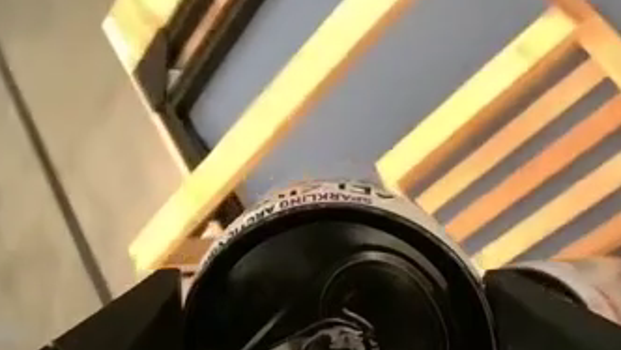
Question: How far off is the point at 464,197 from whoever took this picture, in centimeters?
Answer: 39cm

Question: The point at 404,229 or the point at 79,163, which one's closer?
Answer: the point at 404,229

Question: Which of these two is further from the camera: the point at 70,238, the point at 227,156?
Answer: the point at 70,238

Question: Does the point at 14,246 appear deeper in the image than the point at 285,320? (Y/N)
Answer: Y

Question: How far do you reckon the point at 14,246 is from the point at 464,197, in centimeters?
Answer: 232cm

